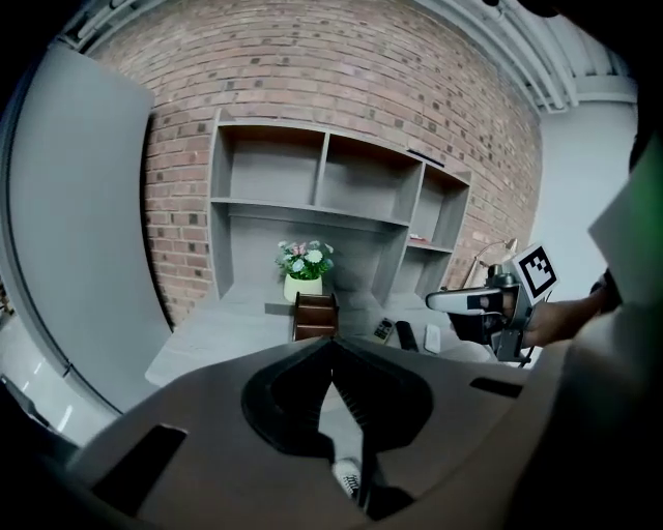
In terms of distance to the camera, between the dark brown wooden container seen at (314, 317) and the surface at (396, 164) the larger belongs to the surface at (396, 164).
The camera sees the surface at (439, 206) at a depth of 609 mm.
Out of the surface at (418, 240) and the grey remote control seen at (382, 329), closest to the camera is the grey remote control seen at (382, 329).
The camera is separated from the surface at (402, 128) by 474 mm.
